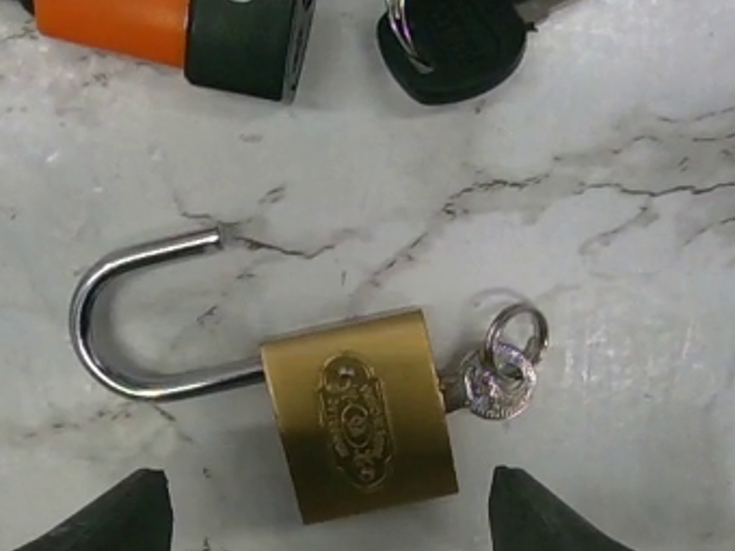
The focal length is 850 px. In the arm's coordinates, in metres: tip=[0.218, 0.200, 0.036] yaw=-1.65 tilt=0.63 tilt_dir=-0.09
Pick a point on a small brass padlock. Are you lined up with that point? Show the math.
Small brass padlock: pixel (355, 424)
Spot straight below the gripper: (332, 468)
Gap right in the image ~ 0.004 m
Gap up in the image ~ 0.008 m
Image right, in the arm's axes = (cos(yaw), sin(yaw)) = (cos(-1.65), sin(-1.65)) = (-0.079, -0.997)
Image up, in the arm's axes = (-sin(yaw), cos(yaw)) = (0.997, -0.079)
Move = gap right * image right + gap up * image up = 0.004 * (-0.079, -0.997) + 0.008 * (0.997, -0.079) = (0.008, -0.005) m
Goal = tip + move = (0.218, 0.200) + (0.008, -0.005) = (0.226, 0.195) m
Length of the move = sqrt(0.008**2 + (-0.005)**2) = 0.009 m
Lined up (within 0.02 m)? 0.009 < 0.02, so yes
